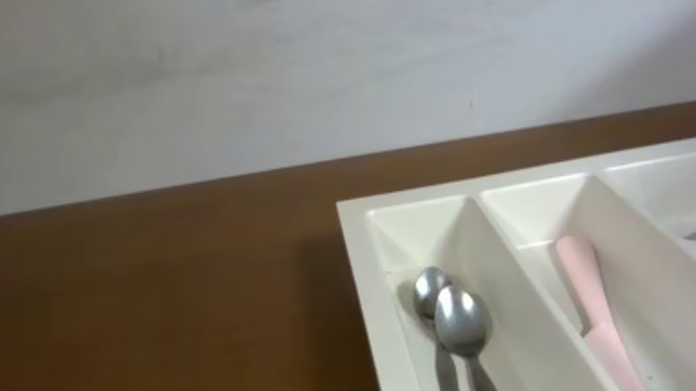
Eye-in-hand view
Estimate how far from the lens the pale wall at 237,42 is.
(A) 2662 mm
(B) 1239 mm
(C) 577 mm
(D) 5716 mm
(C) 577 mm
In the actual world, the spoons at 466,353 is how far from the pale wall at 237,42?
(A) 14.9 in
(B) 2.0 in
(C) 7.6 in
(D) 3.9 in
(A) 14.9 in
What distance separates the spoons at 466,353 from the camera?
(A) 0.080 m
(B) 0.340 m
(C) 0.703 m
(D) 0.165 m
(B) 0.340 m
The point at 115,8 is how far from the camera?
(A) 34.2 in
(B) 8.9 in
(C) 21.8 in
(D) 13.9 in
(C) 21.8 in
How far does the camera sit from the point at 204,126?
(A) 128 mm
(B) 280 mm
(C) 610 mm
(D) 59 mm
(C) 610 mm
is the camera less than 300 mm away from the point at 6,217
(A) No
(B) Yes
(A) No
